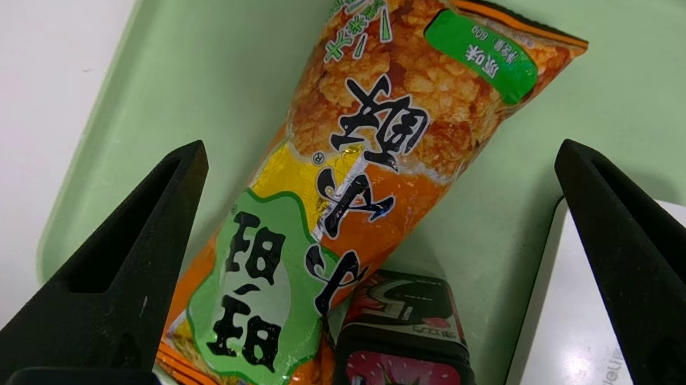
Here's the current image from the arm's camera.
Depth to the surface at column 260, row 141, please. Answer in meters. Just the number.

0.219

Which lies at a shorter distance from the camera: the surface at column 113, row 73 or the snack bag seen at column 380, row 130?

snack bag seen at column 380, row 130

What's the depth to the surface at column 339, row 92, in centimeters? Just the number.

15.9

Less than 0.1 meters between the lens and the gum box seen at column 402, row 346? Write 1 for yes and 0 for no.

0

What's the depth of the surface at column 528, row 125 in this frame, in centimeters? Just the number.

20.1

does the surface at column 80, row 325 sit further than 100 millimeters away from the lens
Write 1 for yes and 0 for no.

0

